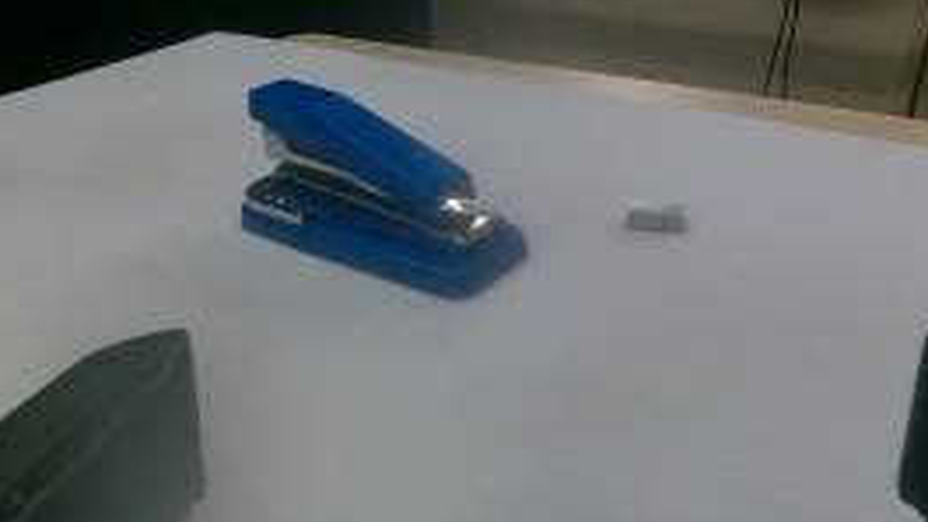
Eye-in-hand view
The real-world width of the stapler at pixel (362,197) is close to 2.3 inches.
Seen from the camera, the stapler at pixel (362,197) lies at a depth of 12.4 inches.
